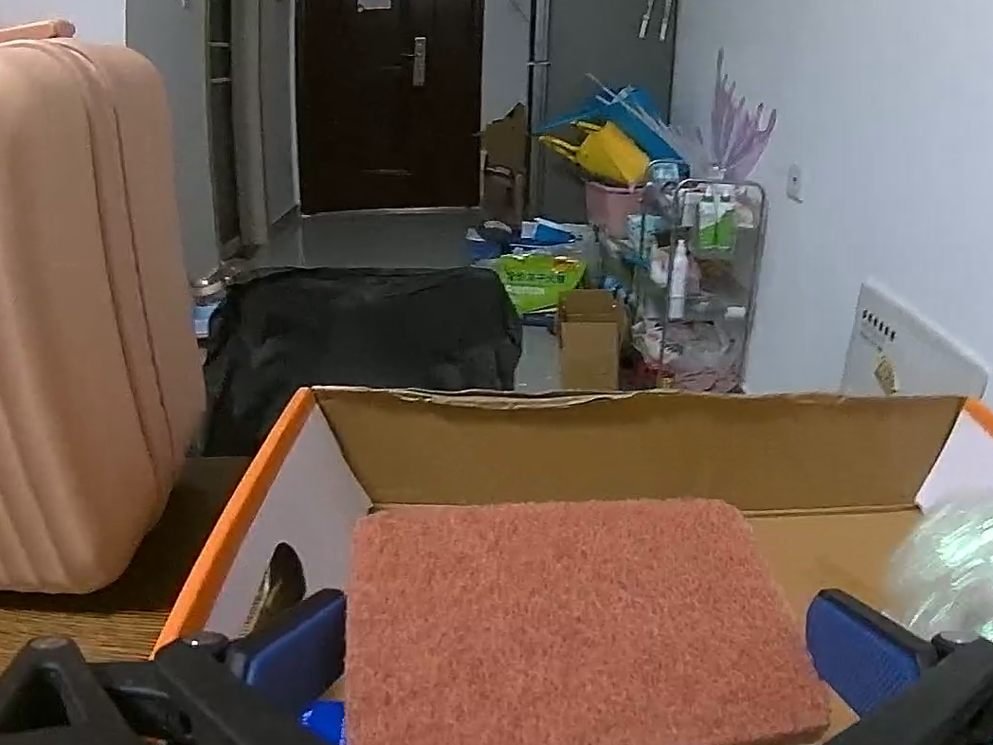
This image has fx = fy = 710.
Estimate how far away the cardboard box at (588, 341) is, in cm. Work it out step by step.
Physical size: about 17.3 cm
Endpoints: (559, 341), (622, 341)
Size in pixels = 622 - 559 = 63 px
Depth = focal length * physical size / size in pixels = 710 * 17.3 / 63 = 195.0 cm
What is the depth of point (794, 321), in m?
1.654
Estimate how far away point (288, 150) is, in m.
3.928
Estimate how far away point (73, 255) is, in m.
0.200
